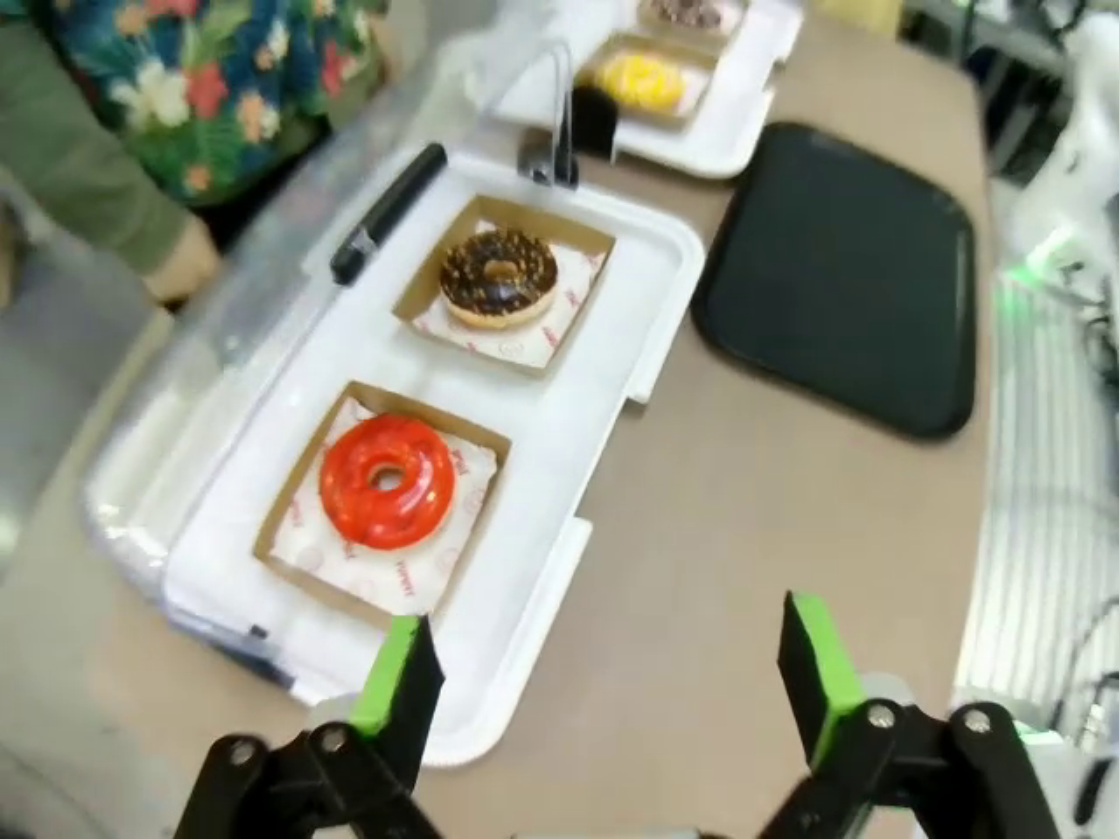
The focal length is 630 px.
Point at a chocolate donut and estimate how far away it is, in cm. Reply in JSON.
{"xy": [499, 275], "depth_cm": 48.6}
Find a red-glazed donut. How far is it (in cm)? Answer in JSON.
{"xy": [387, 520], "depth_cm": 38.7}
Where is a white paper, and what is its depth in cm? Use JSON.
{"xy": [403, 581], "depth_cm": 40.2}
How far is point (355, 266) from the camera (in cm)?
27.4
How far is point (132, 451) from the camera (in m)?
0.25
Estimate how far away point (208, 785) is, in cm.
8.2
